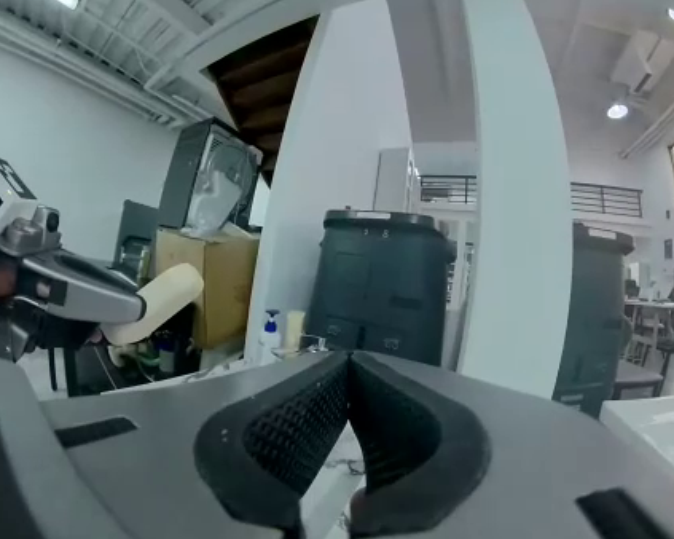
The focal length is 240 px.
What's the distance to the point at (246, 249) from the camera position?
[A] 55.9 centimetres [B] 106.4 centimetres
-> B
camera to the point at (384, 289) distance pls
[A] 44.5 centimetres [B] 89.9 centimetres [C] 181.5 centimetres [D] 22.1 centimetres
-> B
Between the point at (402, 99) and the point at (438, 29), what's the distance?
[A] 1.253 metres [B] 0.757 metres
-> A
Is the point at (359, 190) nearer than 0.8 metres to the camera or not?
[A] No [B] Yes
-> A
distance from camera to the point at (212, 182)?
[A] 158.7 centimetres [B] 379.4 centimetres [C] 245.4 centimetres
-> A
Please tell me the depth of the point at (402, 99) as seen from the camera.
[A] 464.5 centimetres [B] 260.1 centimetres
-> B
